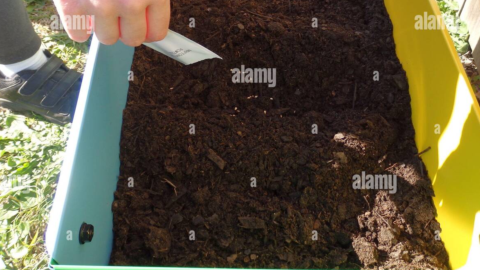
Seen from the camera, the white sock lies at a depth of 878 millimetres.
